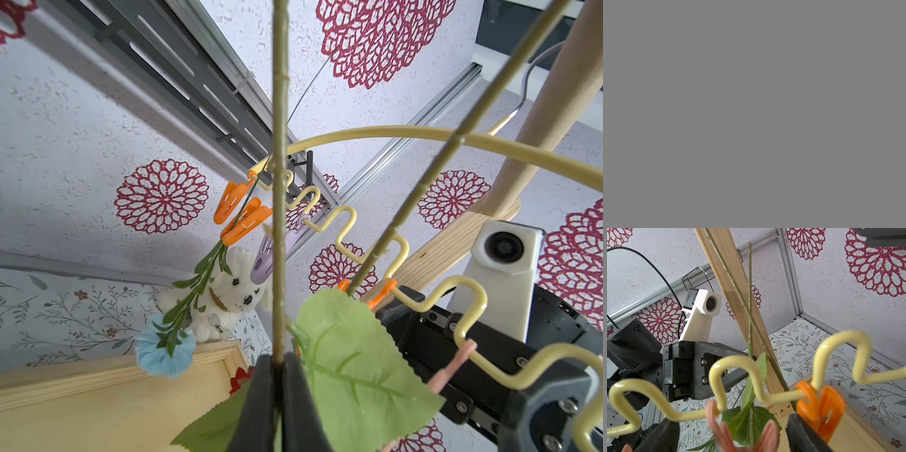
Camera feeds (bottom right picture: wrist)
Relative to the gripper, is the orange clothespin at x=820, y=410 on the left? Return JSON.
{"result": false}
